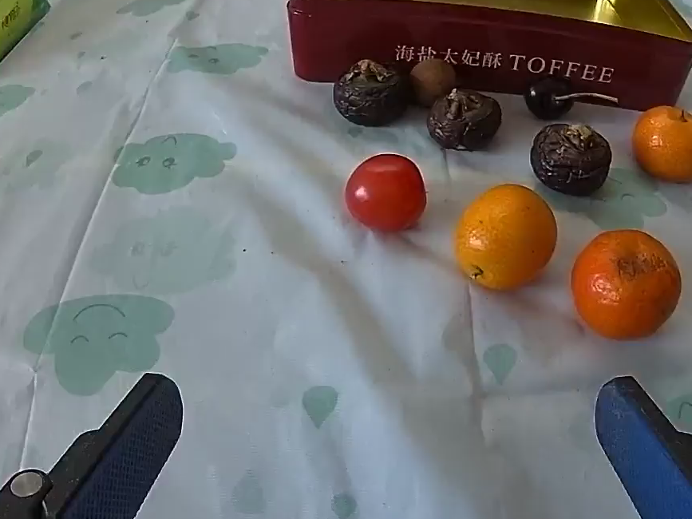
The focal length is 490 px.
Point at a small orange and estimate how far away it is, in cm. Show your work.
Position in the image: (507, 232)
Edges: (467, 276), (543, 199)
Size in pixels = √((543 − 467)² + (276 − 199)²) = 108 px
True size ≈ 3.9 cm
Distance = focal length × true size ÷ size in pixels = 490 × 3.9 ÷ 108 = 17.7 cm
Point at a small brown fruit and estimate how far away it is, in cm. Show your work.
Position in the image: (369, 96)
Edges: (336, 81), (405, 108)
Size in pixels = √((405 − 336)² + (108 − 81)²) = 74 px
True size ≈ 3.7 cm
Distance = focal length × true size ÷ size in pixels = 490 × 3.7 ÷ 74 = 24.5 cm
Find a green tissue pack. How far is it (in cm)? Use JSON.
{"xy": [10, 9], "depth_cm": 29.9}
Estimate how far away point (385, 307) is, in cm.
17.7
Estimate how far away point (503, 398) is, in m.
0.156
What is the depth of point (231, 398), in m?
0.154
